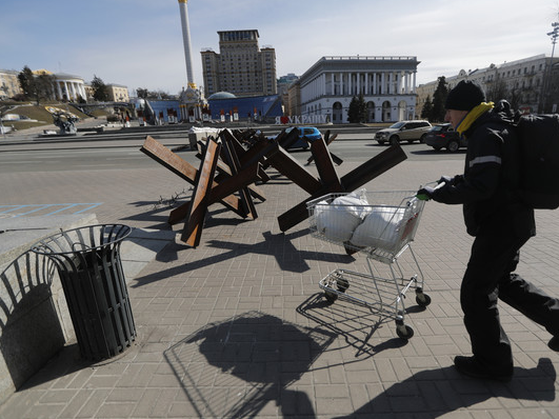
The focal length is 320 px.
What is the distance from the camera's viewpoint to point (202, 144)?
788 cm

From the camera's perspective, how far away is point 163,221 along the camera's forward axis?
700cm

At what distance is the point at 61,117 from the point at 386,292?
202 ft

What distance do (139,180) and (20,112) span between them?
9376 cm

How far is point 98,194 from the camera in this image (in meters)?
10.2

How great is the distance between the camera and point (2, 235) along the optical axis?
9.73ft

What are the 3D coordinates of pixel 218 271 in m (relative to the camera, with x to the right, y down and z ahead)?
(-0.85, 0.87, 4.50)

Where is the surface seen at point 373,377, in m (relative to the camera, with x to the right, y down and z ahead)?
(0.74, 1.31, 2.44)

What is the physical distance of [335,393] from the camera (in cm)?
232

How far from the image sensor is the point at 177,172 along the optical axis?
20.8 feet

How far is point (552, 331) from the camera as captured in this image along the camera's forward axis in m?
2.40

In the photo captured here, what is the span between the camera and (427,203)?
7.72 metres

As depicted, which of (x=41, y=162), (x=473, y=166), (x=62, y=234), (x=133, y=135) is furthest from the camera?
(x=133, y=135)

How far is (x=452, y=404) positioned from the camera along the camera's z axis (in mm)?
2158

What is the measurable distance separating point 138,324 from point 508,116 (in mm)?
3781

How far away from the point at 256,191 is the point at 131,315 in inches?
219

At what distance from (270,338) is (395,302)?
1254 millimetres

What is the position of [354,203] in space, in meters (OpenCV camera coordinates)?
(0.77, -0.06, 3.19)

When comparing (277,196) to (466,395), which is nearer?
(466,395)

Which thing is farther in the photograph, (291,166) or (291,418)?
(291,166)

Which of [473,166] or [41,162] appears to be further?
[41,162]

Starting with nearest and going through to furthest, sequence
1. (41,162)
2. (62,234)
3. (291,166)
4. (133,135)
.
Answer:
(62,234)
(291,166)
(41,162)
(133,135)

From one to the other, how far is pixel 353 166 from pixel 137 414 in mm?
12600
